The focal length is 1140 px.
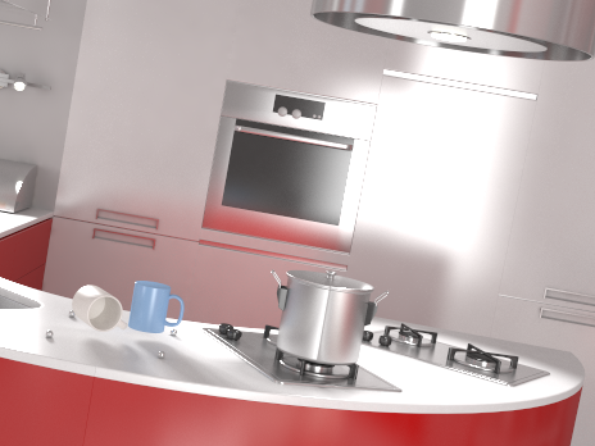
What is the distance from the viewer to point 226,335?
105 inches

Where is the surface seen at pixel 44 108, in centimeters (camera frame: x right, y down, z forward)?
(-101, -46, 449)

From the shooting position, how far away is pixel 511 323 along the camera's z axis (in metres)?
4.58

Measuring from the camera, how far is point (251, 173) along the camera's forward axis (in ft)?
14.8

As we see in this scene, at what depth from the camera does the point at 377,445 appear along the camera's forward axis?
231 cm

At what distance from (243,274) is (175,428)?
239cm

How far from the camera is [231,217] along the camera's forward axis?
179 inches

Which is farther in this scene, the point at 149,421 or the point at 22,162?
the point at 22,162

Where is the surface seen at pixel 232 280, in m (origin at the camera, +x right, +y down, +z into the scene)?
(-0.26, 0.23, 4.56)

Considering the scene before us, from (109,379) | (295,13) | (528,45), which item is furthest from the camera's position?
(295,13)

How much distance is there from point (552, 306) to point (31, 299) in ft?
8.20

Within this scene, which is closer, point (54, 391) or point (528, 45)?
point (54, 391)

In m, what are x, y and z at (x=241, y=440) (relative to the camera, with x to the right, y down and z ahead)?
(-0.11, 0.42, 2.20)

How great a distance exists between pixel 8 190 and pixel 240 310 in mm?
1043

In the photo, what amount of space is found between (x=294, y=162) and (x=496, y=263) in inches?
35.0

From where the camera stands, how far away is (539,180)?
4.53m

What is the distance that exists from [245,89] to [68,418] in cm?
251

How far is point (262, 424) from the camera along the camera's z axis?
7.25 ft

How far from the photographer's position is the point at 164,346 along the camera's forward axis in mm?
2436

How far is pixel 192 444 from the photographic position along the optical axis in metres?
2.18

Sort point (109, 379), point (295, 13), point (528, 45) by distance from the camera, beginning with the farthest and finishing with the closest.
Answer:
1. point (295, 13)
2. point (528, 45)
3. point (109, 379)

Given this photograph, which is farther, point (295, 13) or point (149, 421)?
point (295, 13)

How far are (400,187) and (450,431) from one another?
219cm
